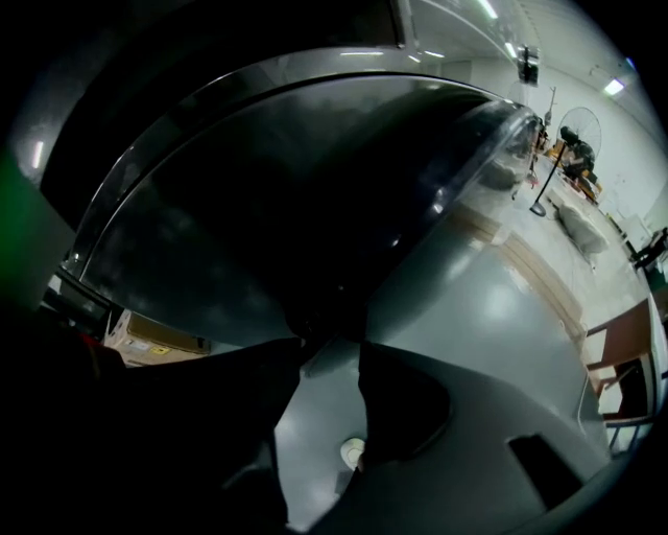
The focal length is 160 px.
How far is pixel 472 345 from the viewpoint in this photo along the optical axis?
1.507 feet

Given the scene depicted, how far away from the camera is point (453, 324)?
0.483m

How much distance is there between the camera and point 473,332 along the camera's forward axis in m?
0.467

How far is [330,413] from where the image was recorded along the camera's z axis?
0.496 m

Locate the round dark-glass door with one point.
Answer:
(312,188)

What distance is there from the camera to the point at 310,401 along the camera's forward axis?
1.737 feet

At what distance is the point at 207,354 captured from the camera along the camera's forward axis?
0.678 meters

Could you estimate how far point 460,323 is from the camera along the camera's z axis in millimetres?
481

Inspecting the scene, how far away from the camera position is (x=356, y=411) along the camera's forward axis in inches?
19.29
